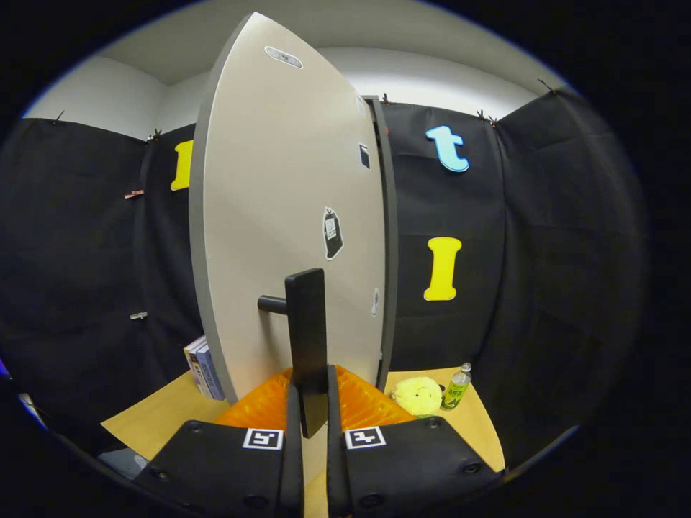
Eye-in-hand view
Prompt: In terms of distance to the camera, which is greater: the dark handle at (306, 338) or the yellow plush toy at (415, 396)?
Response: the yellow plush toy

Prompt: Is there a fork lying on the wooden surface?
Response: No, there is no fork on the wooden surface.

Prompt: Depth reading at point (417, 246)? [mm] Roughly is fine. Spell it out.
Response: eight hundred seven millimetres

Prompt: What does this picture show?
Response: A fisheye view of a two-fingered gripper at the black handle of a pale cabinet-like door, with black curtains, cut-out letters and a few items on a wooden surface behind.

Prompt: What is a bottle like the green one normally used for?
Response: Holding a drink

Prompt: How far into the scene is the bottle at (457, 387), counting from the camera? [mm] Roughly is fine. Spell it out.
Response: four hundred fifty-six millimetres

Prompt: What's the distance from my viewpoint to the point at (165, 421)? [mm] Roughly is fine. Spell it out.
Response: three hundred eighty-five millimetres

